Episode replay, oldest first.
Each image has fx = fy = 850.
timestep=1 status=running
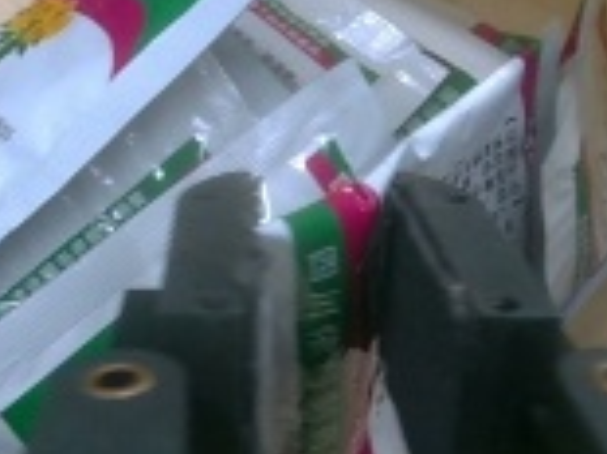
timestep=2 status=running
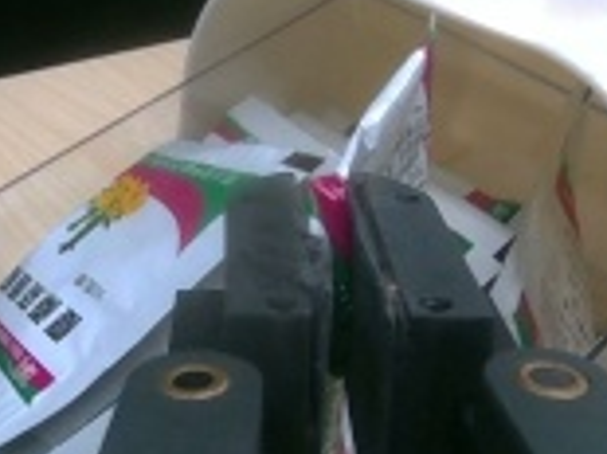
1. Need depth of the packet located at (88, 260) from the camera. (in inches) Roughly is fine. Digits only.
7
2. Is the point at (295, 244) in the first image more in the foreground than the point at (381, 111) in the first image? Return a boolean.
true
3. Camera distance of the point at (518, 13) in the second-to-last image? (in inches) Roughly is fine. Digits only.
8
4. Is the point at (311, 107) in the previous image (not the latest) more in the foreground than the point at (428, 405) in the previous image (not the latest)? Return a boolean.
false
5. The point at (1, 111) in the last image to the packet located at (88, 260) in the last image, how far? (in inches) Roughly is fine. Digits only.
14
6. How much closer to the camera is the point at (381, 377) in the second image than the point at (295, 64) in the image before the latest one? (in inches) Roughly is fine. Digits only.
2
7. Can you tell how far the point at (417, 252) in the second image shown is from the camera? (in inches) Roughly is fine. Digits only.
3
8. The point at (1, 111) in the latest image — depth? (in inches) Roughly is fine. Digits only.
19
